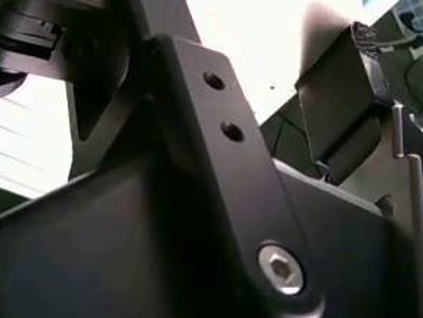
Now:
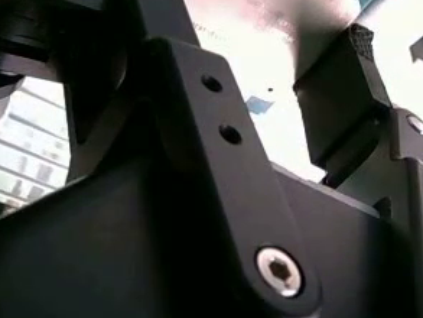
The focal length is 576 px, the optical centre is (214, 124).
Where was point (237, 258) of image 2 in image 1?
on the gripper
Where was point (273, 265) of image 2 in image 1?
on the gripper
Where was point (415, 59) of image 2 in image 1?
out of view
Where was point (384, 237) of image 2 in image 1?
on the gripper
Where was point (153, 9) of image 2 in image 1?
on the gripper
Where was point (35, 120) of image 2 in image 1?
out of view
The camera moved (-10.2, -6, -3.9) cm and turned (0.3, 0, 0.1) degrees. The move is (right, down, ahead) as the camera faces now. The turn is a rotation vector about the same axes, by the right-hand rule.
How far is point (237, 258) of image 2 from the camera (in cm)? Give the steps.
In image 1: it moves with the camera, so can't triangulate
Depth ~ 6.8 cm
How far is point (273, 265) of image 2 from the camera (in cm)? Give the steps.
In image 1: it moves with the camera, so can't triangulate
Depth ~ 7.1 cm
